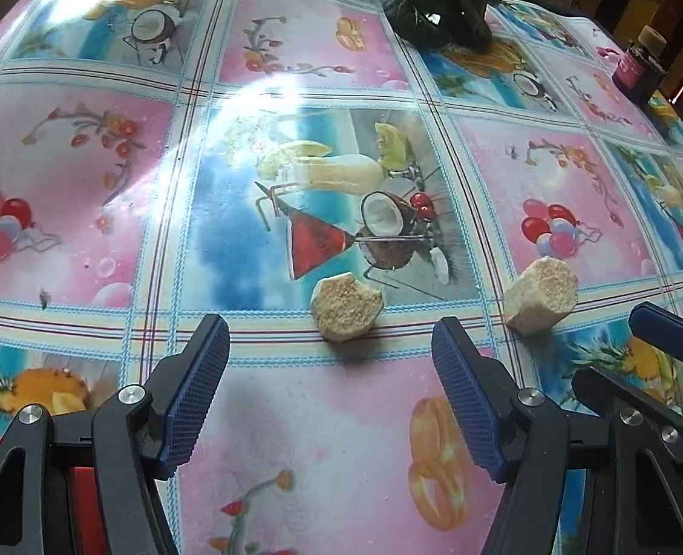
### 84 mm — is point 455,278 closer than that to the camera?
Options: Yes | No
No

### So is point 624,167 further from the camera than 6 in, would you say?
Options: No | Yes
Yes

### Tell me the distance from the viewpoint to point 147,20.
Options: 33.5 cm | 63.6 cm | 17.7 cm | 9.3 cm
17.7 cm

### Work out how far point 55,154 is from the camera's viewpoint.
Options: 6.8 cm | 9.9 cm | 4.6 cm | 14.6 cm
14.6 cm

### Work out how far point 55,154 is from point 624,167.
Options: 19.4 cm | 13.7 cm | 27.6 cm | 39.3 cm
39.3 cm

